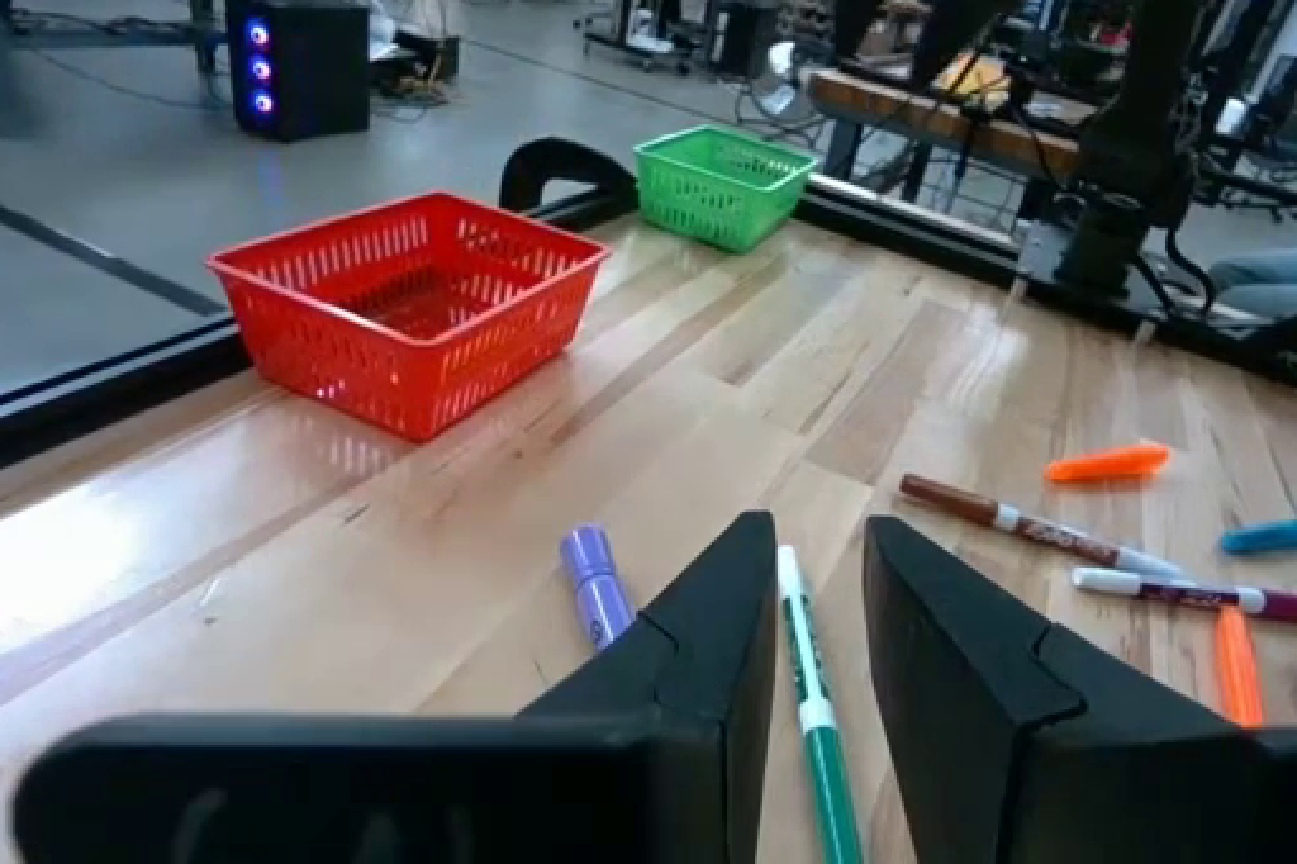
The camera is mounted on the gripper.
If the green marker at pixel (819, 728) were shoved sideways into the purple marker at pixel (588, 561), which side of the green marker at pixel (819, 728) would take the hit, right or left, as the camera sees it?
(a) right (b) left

(b)

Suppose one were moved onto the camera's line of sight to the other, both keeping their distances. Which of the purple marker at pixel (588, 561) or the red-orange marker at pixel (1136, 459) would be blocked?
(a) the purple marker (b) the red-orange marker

(b)

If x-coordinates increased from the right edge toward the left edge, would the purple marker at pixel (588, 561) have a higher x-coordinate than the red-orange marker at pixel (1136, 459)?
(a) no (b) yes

(b)

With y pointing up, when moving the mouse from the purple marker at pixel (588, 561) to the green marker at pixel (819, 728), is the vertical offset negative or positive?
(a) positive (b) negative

(b)

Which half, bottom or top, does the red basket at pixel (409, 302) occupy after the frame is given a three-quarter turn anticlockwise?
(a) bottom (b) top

(b)

